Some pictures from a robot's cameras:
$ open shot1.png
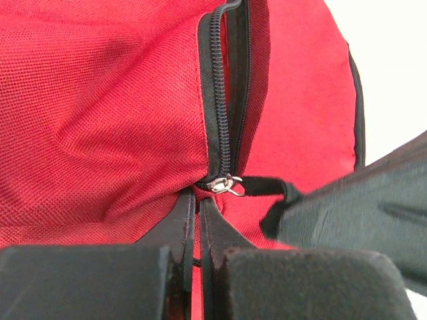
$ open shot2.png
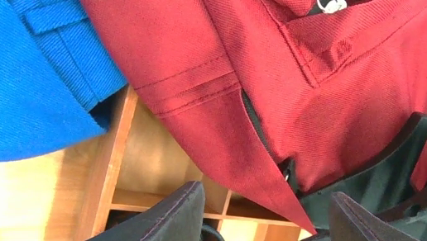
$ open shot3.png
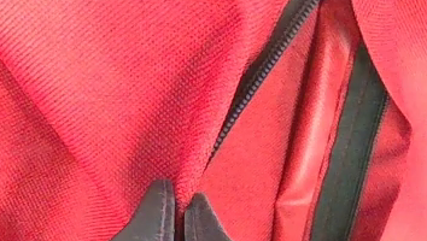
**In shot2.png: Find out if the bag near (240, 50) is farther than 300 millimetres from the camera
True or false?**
False.

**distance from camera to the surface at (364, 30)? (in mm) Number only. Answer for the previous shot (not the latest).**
194

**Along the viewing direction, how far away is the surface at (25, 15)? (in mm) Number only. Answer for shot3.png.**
142

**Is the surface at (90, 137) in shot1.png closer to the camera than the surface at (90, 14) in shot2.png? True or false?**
True.

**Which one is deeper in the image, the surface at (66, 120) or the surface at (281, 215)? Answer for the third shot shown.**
surface at (281, 215)

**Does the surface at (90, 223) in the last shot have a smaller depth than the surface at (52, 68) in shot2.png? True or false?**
True.

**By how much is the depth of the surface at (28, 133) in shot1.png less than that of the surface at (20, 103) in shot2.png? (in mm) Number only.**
98

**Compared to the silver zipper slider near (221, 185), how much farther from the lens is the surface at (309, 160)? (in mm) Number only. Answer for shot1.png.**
107

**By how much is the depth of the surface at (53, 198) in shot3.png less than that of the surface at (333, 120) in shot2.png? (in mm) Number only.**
63

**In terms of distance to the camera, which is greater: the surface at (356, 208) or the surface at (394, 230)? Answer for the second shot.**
surface at (356, 208)

